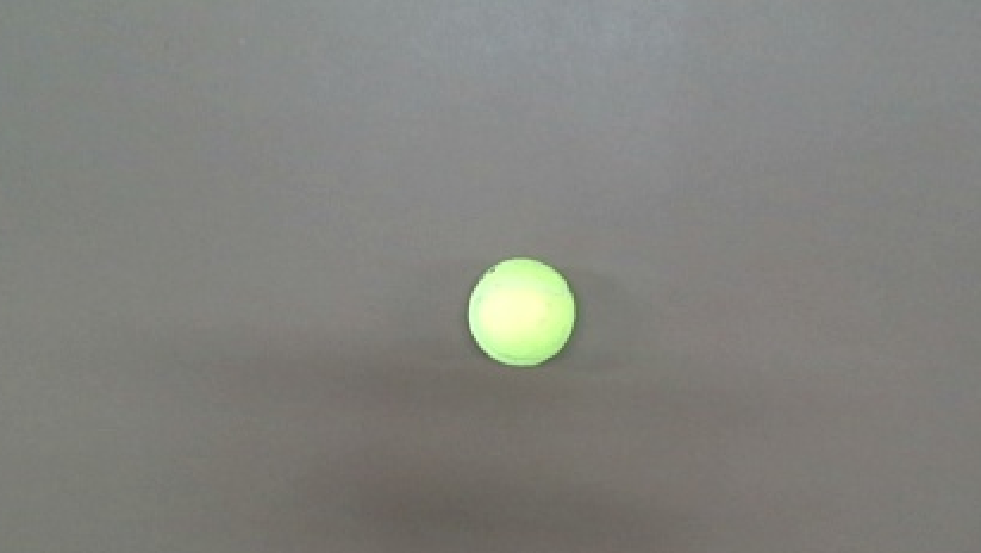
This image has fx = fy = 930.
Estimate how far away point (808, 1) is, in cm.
54.7
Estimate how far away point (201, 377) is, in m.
0.609
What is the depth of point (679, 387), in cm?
61.1
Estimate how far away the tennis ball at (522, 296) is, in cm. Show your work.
True span ≈ 6.6 cm
Opposite edges: (522, 258), (522, 365)
Span in the image = 365 - 258 = 107 px
Depth = focal length · true span / span in the image = 930 · 6.6 / 107 = 57.4 cm
